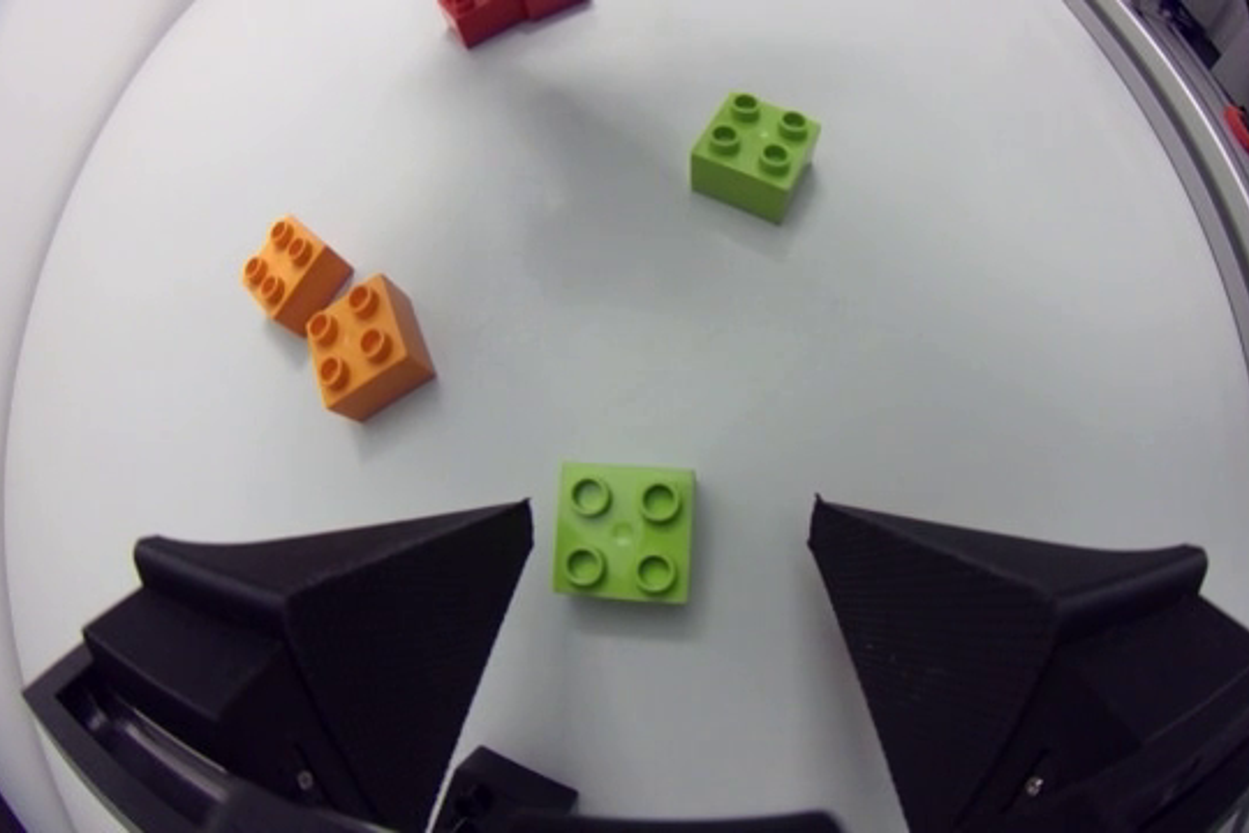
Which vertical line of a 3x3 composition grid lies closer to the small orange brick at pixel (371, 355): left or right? Left
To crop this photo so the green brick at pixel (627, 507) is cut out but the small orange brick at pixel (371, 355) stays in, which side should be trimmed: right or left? Right
